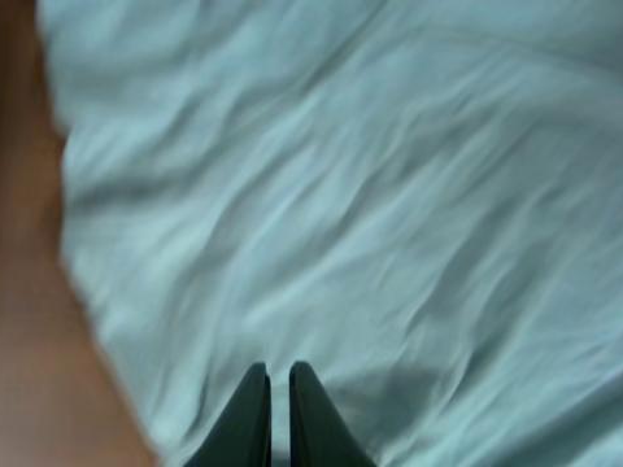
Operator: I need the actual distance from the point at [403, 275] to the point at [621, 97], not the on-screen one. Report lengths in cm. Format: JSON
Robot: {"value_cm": 14.9}
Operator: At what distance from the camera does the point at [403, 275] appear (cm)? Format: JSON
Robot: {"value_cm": 20.2}
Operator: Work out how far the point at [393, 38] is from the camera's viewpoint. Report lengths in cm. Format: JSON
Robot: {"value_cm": 18.9}
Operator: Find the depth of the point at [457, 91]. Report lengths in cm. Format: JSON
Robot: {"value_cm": 20.0}
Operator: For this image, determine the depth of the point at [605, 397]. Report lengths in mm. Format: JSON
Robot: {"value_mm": 246}
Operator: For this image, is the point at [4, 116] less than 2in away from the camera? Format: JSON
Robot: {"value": false}
